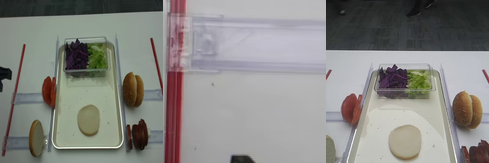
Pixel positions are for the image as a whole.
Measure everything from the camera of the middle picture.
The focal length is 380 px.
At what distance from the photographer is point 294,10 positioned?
10.26 inches

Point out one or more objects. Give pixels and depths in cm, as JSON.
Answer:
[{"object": "red strip", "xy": [174, 81], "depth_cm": 25.7}]

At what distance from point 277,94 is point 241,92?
0.024m

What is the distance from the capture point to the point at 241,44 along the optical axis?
25.9 cm

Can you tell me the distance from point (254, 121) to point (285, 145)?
0.028 metres

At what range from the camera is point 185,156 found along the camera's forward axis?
0.265 meters

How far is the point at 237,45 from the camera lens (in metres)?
0.259

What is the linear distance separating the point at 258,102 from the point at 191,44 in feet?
0.198

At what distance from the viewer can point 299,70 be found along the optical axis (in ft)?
0.873

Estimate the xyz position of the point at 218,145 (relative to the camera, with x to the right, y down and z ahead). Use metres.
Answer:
(-0.018, 0.045, 0.267)

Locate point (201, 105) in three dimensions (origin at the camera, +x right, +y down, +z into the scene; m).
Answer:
(-0.030, 0.016, 0.262)

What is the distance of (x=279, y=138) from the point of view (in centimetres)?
27.1

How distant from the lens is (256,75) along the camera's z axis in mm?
263

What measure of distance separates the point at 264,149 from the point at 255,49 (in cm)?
7.0

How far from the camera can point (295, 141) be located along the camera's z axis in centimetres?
27.3
